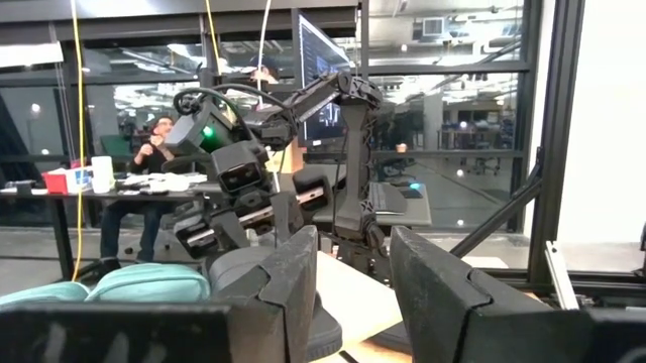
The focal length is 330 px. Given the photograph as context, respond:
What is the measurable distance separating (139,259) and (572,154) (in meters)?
2.790

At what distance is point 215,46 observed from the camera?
323.3 cm

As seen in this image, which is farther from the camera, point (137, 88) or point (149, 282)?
point (137, 88)

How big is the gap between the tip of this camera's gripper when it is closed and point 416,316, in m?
0.033

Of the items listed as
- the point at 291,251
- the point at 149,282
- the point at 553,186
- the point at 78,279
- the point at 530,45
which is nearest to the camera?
the point at 291,251

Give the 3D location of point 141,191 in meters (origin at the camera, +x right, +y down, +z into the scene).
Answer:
(-1.133, 0.039, 1.998)

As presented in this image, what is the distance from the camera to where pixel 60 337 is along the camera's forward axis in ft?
0.114

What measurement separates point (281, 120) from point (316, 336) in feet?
1.060

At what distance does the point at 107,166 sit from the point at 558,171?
2.415 m

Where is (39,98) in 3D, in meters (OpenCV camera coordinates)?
(-3.090, -0.935, 3.490)

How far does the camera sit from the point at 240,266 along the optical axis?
304mm

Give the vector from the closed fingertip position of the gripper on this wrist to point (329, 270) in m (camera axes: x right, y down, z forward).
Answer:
(-0.005, 0.099, 0.340)

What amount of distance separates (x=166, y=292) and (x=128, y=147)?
3855mm

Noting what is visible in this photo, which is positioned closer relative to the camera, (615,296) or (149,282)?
(149,282)

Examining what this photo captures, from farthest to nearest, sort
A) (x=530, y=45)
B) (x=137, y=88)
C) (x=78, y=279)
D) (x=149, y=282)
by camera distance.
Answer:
(x=137, y=88) > (x=530, y=45) > (x=78, y=279) > (x=149, y=282)

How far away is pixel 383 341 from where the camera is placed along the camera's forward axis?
0.511m

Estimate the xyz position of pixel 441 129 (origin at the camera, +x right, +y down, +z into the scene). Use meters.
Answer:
(1.202, -0.575, 3.391)

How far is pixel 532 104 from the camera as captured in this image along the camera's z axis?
312.8 centimetres

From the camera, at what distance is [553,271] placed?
24.41 inches

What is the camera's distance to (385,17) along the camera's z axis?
130.26 inches

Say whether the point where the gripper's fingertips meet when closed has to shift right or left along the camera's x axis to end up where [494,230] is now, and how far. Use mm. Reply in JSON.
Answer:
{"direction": "right", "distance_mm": 331}

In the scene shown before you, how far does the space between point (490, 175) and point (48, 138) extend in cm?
477.4

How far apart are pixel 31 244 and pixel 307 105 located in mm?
4076

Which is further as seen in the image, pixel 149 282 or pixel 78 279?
pixel 78 279

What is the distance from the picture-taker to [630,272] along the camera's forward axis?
687 mm

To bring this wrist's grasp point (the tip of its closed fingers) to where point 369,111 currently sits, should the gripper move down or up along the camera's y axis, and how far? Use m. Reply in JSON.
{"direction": "up", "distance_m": 0.156}

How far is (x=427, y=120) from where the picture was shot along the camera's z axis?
3.391 m
